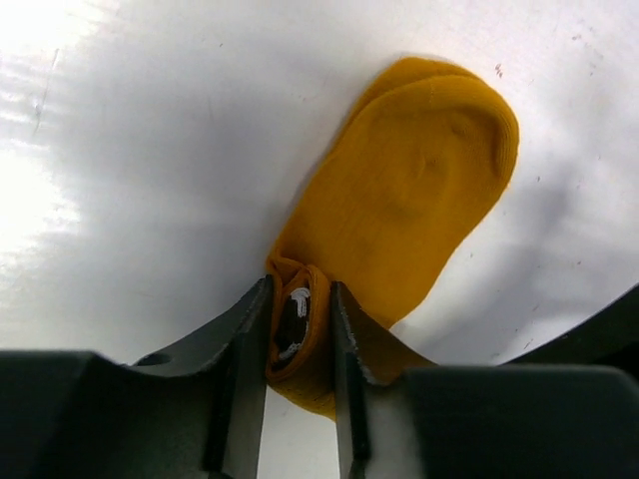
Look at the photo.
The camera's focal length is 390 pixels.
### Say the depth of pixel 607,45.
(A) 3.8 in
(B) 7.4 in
B

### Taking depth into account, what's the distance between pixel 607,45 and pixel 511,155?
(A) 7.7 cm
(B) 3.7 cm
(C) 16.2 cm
A

